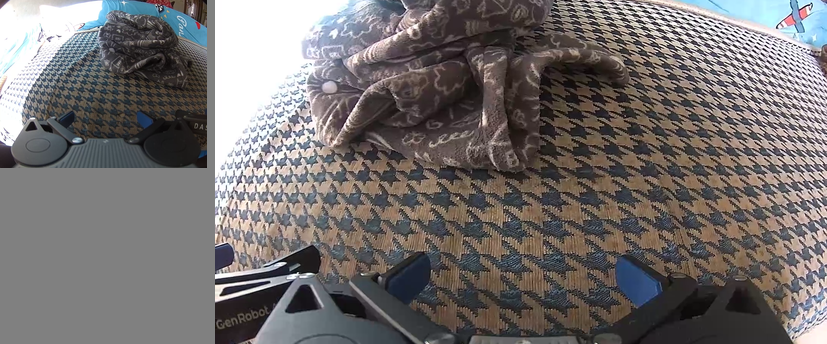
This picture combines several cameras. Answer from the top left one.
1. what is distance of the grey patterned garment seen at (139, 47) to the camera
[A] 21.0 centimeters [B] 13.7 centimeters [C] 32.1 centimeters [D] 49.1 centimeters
A
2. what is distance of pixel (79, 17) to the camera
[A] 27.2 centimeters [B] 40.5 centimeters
B
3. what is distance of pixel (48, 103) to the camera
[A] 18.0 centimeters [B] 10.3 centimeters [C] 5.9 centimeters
A
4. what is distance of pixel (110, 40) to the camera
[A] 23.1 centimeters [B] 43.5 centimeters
A
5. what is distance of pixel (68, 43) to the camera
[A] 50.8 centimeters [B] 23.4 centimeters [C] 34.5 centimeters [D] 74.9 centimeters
C
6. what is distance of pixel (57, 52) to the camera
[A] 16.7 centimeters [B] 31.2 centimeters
B
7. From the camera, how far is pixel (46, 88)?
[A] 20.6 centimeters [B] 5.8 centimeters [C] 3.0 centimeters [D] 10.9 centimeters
A
